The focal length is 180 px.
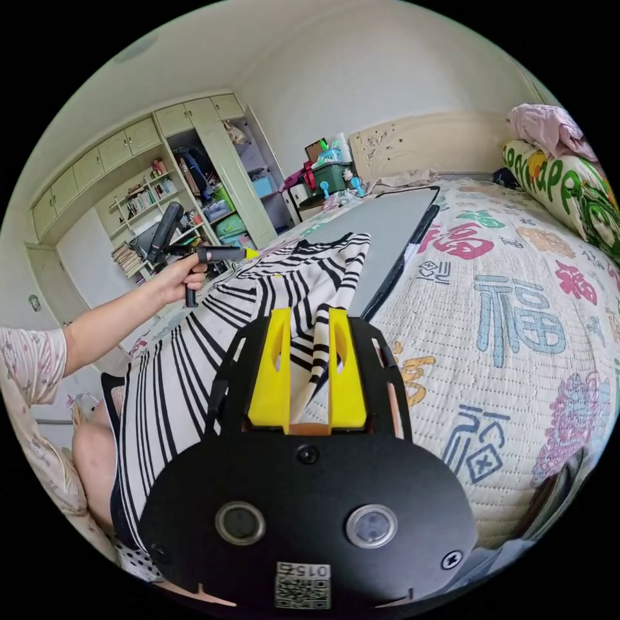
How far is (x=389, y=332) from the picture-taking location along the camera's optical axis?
0.332m

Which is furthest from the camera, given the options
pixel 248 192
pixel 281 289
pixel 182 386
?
pixel 248 192

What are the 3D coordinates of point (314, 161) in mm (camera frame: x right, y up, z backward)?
(88, 3010, -2793)

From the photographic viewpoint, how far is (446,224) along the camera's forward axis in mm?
600

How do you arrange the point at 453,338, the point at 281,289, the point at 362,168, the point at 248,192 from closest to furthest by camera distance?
the point at 453,338 → the point at 281,289 → the point at 362,168 → the point at 248,192

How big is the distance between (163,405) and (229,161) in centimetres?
467.7

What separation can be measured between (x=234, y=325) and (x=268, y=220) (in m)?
4.306

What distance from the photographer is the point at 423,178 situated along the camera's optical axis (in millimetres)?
1608

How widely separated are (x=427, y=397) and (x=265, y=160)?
526.0cm

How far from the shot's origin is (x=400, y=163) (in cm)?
195.5

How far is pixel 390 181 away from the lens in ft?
6.031

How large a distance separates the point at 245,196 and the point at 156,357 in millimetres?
4131

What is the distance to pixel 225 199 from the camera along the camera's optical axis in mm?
3360

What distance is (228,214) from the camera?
3489mm

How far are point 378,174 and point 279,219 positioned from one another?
287.7 cm

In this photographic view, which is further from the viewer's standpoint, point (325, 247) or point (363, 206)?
point (363, 206)

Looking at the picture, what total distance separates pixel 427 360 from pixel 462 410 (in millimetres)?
100

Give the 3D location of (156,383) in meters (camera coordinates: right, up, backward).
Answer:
(-0.538, -0.234, -0.481)

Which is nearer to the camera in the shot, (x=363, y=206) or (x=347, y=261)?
(x=347, y=261)

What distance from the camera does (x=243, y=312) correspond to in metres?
0.596

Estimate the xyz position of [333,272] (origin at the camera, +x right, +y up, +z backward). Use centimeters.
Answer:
(7.1, 13.7, -54.7)

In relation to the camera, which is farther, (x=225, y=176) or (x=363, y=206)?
(x=225, y=176)

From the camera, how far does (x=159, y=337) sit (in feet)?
2.898
